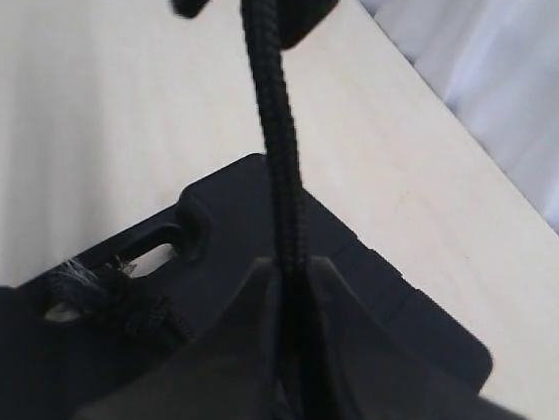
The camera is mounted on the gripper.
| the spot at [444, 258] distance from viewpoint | 45.2 centimeters |
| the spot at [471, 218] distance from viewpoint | 50.6 centimeters |
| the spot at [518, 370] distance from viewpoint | 39.2 centimeters |
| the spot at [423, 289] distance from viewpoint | 41.9 centimeters |
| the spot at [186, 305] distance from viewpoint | 27.7 centimeters |
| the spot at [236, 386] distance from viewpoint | 6.6 centimeters |
